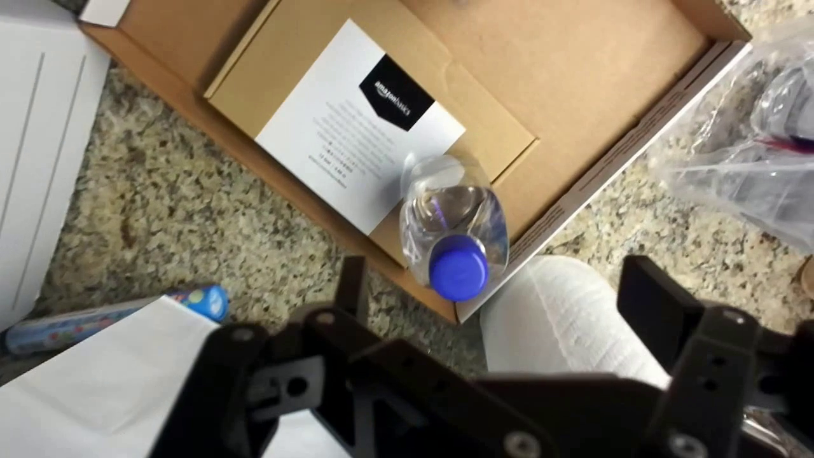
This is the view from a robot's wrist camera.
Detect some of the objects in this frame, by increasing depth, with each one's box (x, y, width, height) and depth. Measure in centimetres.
1. clear plastic bottle: [400, 153, 109, 149], 24.6 cm
2. white paper: [0, 296, 348, 162], 33.3 cm
3. white paper towel roll: [481, 256, 189, 132], 34.6 cm
4. white box: [0, 0, 109, 330], 35.3 cm
5. clear plastic bag: [649, 17, 165, 236], 37.2 cm
6. clear plastic bottle: [750, 60, 64, 89], 37.9 cm
7. white paper: [255, 20, 210, 214], 39.0 cm
8. open cardboard box: [81, 0, 669, 322], 39.3 cm
9. blue tube: [3, 284, 225, 72], 46.3 cm

